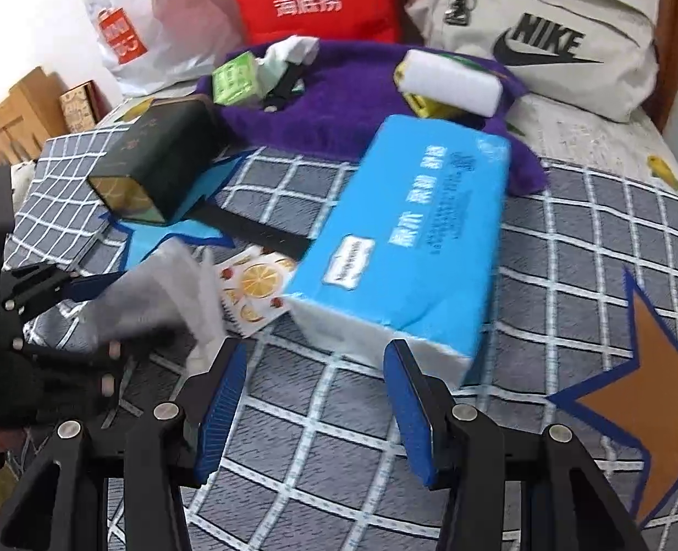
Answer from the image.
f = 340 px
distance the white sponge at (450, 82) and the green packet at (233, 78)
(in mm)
233

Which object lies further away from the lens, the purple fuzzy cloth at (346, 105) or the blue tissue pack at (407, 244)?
purple fuzzy cloth

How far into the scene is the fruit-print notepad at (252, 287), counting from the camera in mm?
215

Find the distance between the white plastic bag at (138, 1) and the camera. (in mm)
286

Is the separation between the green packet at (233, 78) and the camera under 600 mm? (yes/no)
Yes

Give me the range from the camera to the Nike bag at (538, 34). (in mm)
265

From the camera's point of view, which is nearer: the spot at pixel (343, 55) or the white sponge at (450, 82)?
white sponge at (450, 82)

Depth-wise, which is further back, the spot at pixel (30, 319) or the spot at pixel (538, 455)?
spot at pixel (30, 319)

